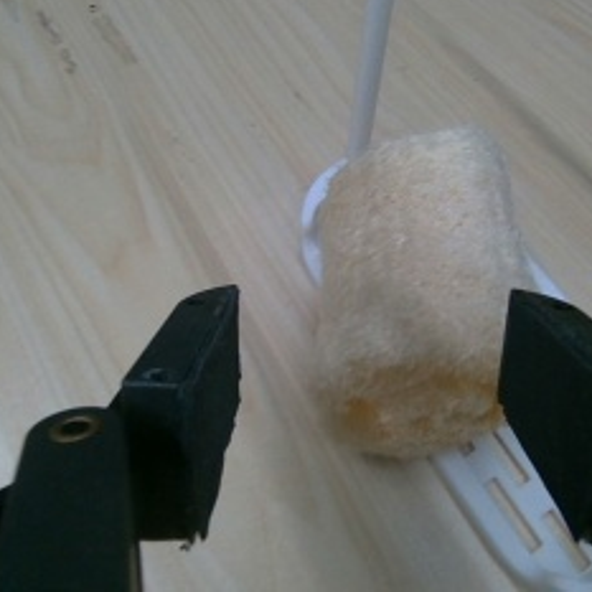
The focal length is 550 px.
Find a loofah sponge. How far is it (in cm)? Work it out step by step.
Location: (420, 235)
Endpoints: (424, 135), (424, 453)
Span in pixels = 453 - 135 = 318 px
Actual span ~ 8.9 cm
Depth = focal length * actual span / span in pixels = 550 * 8.9 / 318 = 15.4 cm
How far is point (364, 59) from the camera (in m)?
0.170
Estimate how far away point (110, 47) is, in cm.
26.4
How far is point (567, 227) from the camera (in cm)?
22.1
